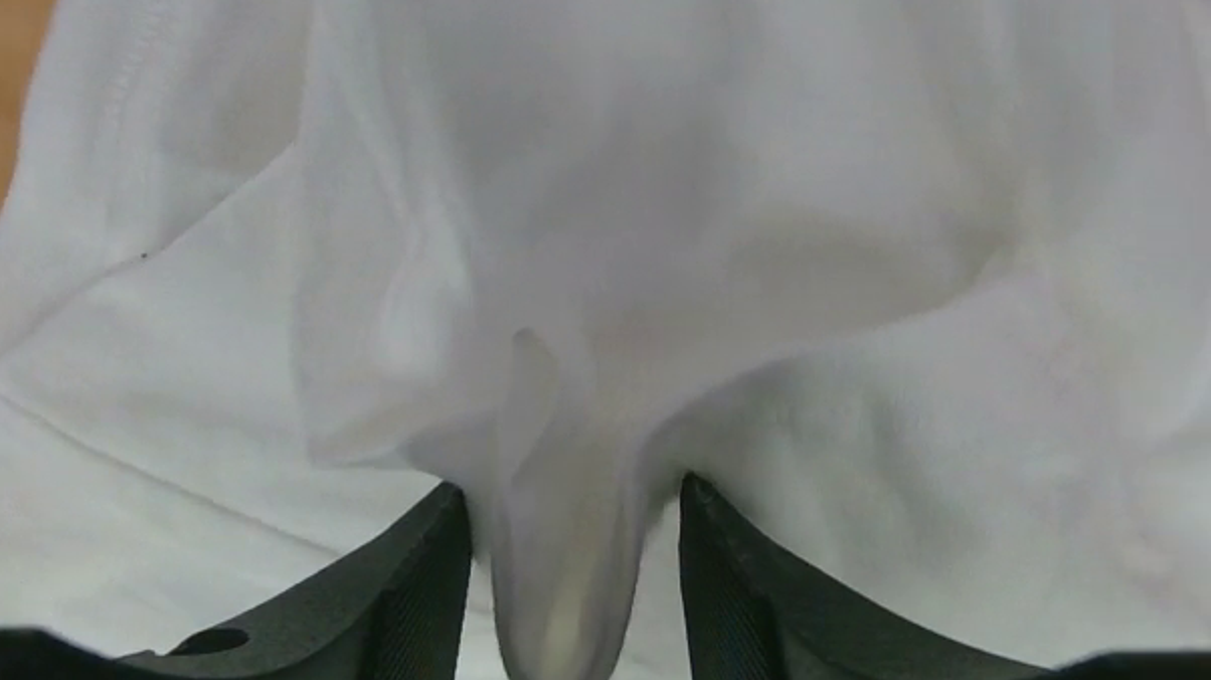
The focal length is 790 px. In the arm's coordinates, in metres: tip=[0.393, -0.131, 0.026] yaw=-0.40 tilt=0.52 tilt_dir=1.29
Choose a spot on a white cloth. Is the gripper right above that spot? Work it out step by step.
White cloth: at (560, 208)
Spot straight below the gripper: (575, 501)
Gap right in the picture ≈ -0.003 m
Gap up in the picture ≈ 0.054 m
Picture right, in the arm's axes = (cos(yaw), sin(yaw)) = (cos(-0.40), sin(-0.40)) = (0.921, -0.389)
Picture up, in the arm's axes = (-sin(yaw), cos(yaw)) = (0.389, 0.921)
Move = gap right * picture right + gap up * picture up = -0.003 * (0.921, -0.389) + 0.054 * (0.389, 0.921) = (0.018, 0.051) m
Target = tip + move = (0.393, -0.131) + (0.018, 0.051) = (0.411, -0.080) m
Distance to move = sqrt(0.018^2 + 0.051^2) = 0.054 m
Lined up (within 0.02 m)? 0.054 >= 0.02, so no
